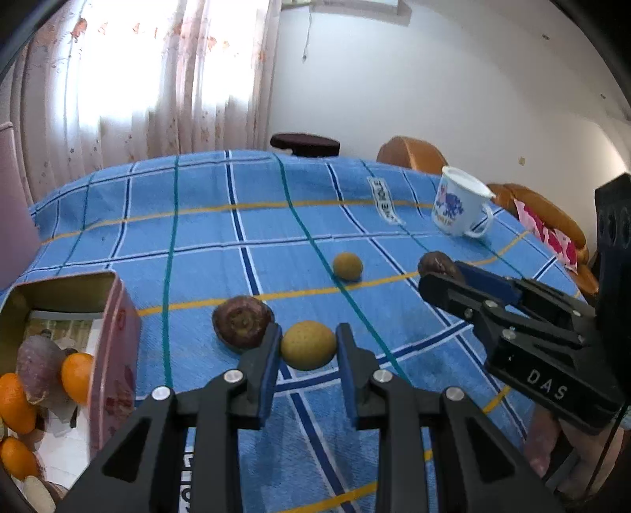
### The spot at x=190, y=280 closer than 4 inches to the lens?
no

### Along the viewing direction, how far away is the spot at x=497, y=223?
13.6 inches

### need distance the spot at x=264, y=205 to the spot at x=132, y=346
9.3 inches

